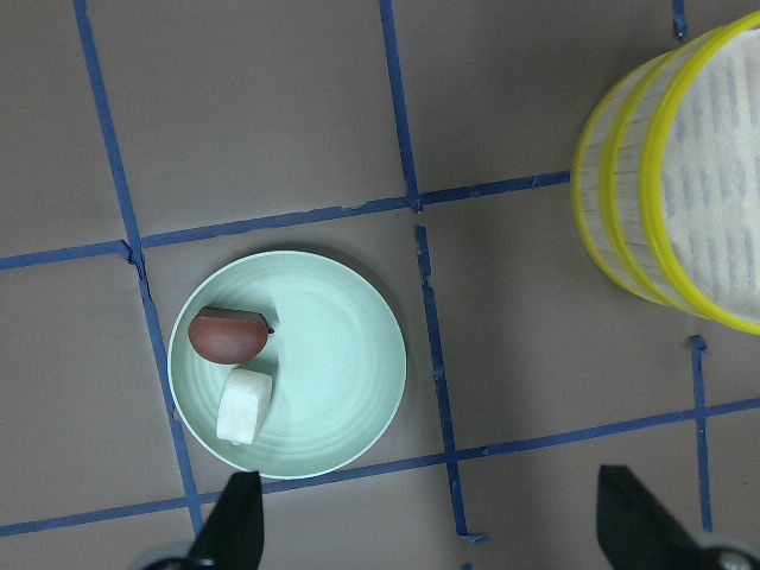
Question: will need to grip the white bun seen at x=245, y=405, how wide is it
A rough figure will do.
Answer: approx. 38 mm

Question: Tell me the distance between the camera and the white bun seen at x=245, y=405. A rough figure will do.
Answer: approx. 451 mm

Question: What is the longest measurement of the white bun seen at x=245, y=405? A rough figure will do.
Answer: approx. 63 mm

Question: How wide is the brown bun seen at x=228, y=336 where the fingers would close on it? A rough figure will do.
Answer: approx. 63 mm

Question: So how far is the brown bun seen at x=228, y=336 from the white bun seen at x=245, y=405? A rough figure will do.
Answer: approx. 58 mm

